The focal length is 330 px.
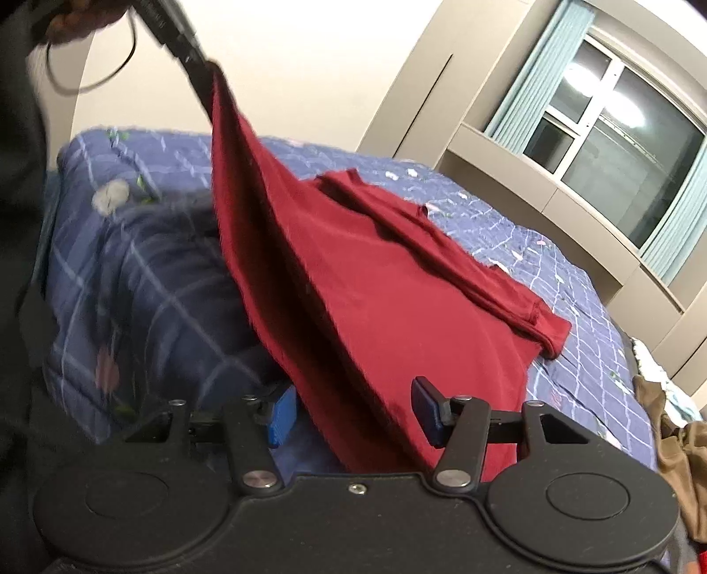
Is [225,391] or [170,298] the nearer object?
[225,391]

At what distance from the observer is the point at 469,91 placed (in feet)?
5.308

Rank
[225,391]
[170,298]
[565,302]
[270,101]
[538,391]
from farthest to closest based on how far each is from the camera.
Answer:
[270,101]
[565,302]
[538,391]
[170,298]
[225,391]

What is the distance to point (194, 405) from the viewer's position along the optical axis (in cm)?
17.2

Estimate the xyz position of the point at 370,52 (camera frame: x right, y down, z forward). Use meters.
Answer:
(0.075, -1.443, 1.487)

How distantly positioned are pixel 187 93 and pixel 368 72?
1117 millimetres

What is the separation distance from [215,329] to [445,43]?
226.3cm

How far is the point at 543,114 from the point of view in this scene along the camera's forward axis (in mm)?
1877

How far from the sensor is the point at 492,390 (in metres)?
0.210

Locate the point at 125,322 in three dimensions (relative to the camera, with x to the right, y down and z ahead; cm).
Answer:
(-18.2, 1.4, 21.3)

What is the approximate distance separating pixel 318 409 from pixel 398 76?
2292 mm

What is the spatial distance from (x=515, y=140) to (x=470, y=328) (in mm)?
2244

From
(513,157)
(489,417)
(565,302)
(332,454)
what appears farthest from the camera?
(513,157)

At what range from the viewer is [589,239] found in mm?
1520

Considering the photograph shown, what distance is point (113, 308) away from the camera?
0.215 m

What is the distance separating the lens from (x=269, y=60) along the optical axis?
3.691 feet

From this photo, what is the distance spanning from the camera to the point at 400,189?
0.756 metres

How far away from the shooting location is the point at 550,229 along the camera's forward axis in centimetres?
171.1

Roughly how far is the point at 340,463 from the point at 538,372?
0.987ft

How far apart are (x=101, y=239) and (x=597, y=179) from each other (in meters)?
2.831

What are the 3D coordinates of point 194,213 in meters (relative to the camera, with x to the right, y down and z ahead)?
(-0.150, -0.084, 0.269)

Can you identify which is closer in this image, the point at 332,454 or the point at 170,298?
the point at 332,454

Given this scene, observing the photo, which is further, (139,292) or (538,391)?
(538,391)
